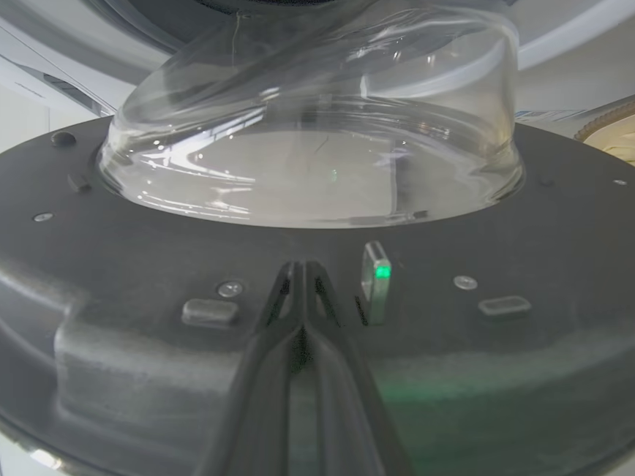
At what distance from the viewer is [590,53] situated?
31.3cm

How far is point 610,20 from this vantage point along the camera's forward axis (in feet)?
0.891

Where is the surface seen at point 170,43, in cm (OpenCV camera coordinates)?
(-13.2, -17.4, 32.2)

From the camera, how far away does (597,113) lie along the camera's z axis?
1.337 ft

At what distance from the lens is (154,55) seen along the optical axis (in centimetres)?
33.3

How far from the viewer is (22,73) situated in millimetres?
347

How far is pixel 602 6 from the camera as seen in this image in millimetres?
261

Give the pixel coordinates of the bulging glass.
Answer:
[320,123]

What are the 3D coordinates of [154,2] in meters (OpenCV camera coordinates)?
(-0.133, -0.191, 0.291)

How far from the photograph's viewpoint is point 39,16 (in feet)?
0.874

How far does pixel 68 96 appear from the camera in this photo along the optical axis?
1.349 feet
